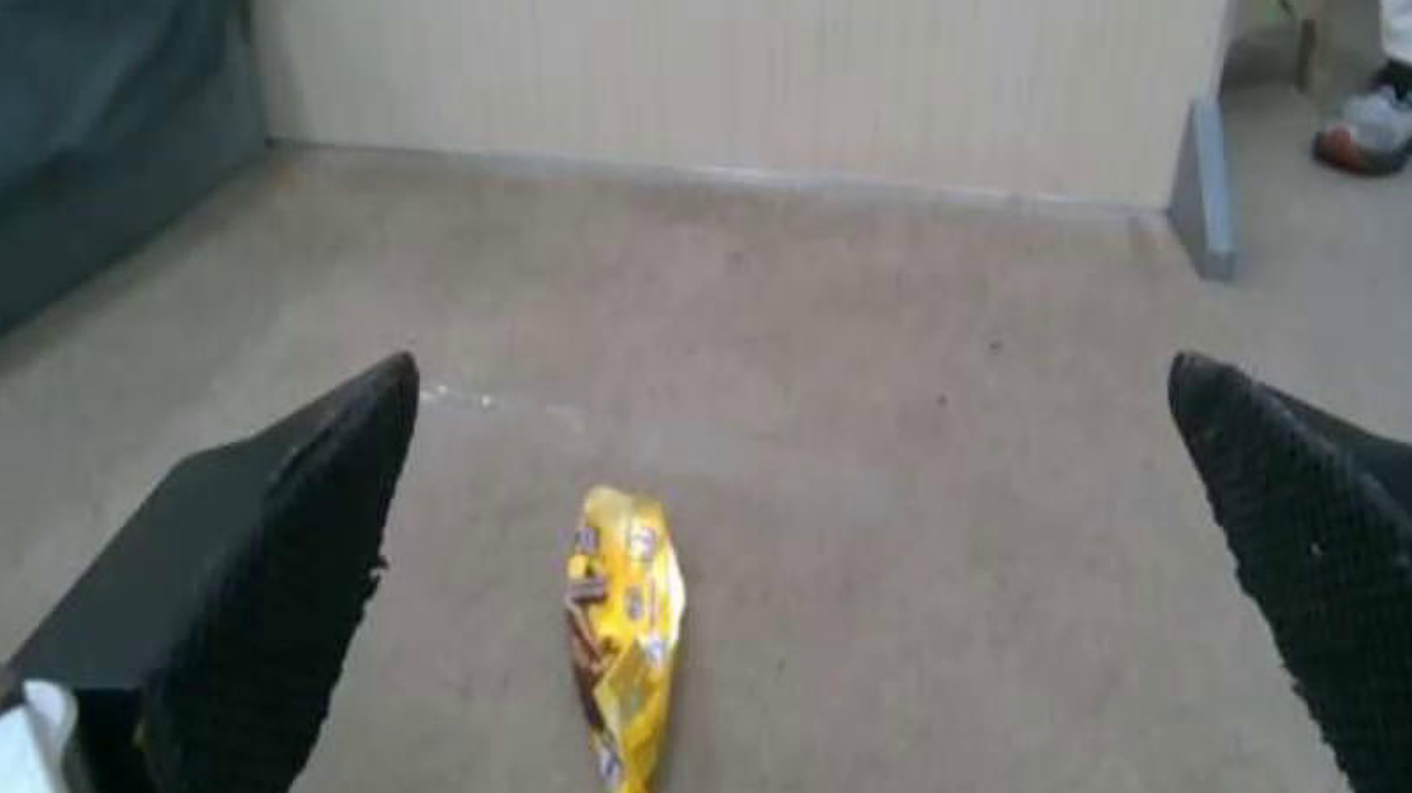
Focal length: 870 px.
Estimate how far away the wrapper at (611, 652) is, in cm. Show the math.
True size ≈ 6.8 cm
Edge pixels: (572, 652), (679, 652)
Apparent size = 679 - 572 = 107 px
Depth = focal length × true size / apparent size = 870 × 6.8 / 107 = 55.3 cm
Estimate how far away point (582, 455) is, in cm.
71.8
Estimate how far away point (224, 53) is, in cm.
112.0
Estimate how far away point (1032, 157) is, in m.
1.039
